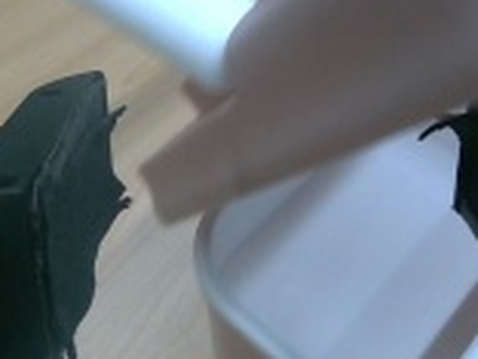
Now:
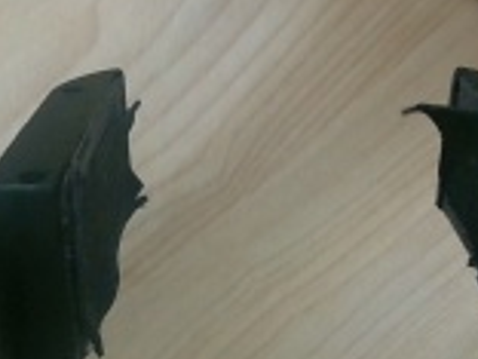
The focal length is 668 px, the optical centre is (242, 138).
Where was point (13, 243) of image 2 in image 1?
on the gripper
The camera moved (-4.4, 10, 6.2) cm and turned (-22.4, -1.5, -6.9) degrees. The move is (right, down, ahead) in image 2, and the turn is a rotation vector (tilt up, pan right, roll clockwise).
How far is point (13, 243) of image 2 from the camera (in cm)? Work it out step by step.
Match in image 1: it moves with the camera, so can't triangulate
Depth by eye ~ 7.9 cm
